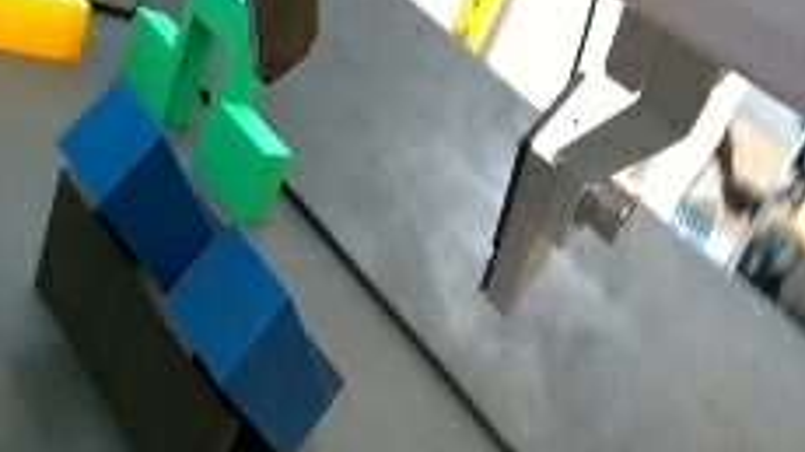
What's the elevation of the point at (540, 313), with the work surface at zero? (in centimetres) about 6.1 cm
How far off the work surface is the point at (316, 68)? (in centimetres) about 6.8 cm
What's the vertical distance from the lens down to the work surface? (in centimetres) about 17.4 cm
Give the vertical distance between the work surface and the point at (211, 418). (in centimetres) about 4.2 cm
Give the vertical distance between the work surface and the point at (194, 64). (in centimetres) about 4.1 cm
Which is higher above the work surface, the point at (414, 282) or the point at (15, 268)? the point at (414, 282)
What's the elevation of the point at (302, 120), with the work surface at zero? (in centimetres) about 3.9 cm
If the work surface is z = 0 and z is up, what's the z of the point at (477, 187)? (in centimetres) about 8.5 cm
